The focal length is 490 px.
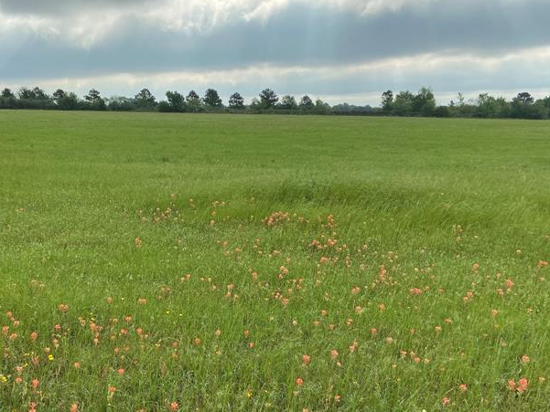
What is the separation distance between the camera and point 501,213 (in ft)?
40.9

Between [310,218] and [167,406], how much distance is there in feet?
25.4

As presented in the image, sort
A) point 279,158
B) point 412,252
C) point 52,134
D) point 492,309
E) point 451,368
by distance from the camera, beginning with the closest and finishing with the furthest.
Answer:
point 451,368
point 492,309
point 412,252
point 279,158
point 52,134

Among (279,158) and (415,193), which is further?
(279,158)

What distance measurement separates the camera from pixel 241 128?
57.3 meters

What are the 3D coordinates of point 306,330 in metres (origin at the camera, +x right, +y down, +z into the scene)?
(0.34, 1.42, 5.62)

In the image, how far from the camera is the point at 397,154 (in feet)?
111

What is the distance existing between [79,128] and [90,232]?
145ft

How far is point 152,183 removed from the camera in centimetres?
1649

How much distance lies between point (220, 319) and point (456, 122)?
275 ft

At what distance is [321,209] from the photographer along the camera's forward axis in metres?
12.0

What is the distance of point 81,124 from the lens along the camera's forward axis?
56.6 metres

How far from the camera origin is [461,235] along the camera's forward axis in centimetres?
1097

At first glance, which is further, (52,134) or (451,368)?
(52,134)

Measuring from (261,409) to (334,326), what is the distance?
1.93 m

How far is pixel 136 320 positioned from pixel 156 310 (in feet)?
1.04

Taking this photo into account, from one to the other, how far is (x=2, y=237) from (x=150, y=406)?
6855 millimetres

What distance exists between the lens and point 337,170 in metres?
23.2

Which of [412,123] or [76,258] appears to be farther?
[412,123]

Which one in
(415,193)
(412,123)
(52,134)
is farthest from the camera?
(412,123)

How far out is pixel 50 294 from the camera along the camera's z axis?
5850 mm

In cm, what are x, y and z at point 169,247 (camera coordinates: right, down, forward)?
(-193, 76, 884)

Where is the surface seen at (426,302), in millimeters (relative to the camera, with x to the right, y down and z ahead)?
(1957, 1283, 6692)
